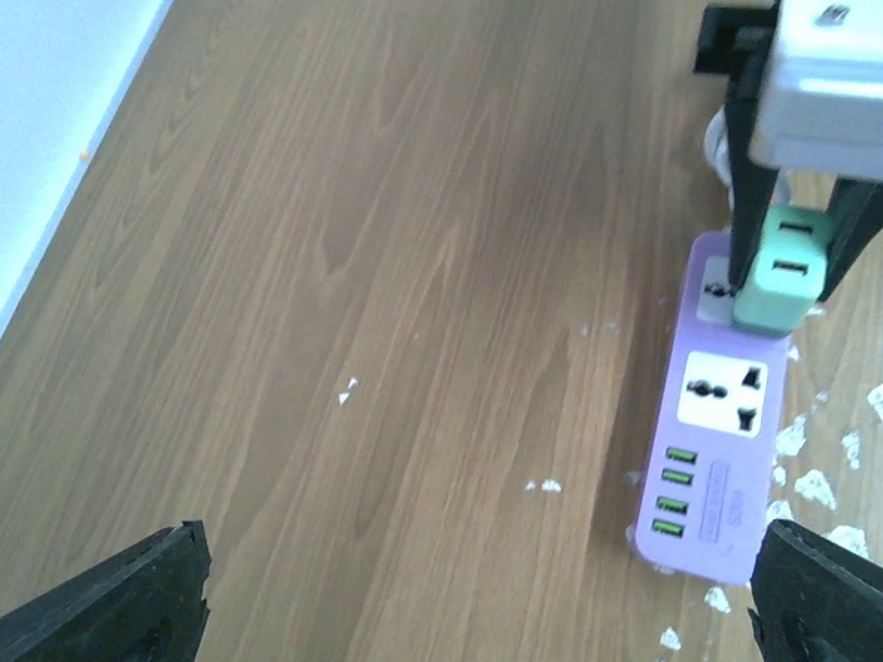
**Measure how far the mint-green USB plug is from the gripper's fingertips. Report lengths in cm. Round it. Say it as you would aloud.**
eighteen centimetres

